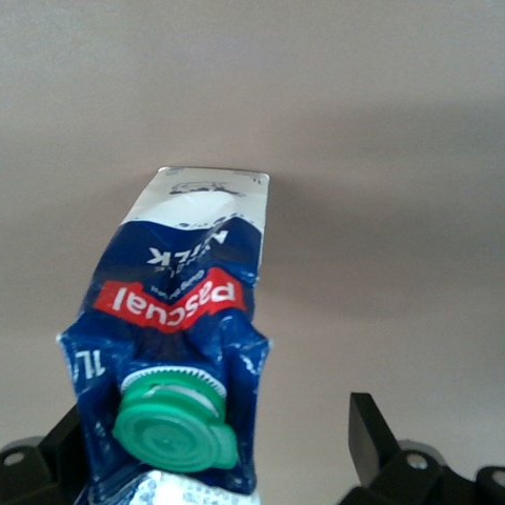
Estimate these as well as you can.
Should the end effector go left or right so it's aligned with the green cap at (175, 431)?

left

